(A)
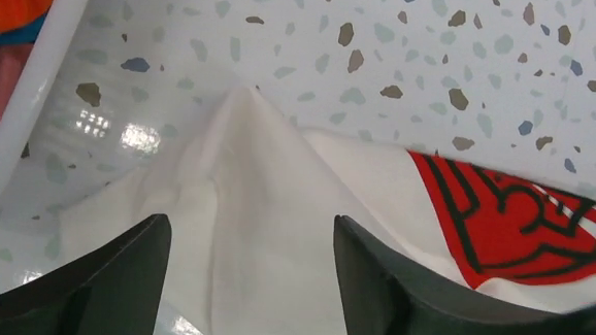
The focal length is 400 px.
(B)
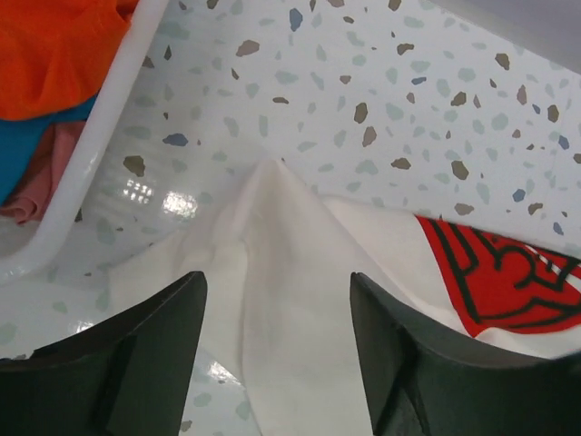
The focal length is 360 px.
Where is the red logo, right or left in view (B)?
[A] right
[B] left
[A] right

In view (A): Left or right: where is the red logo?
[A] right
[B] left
[A] right

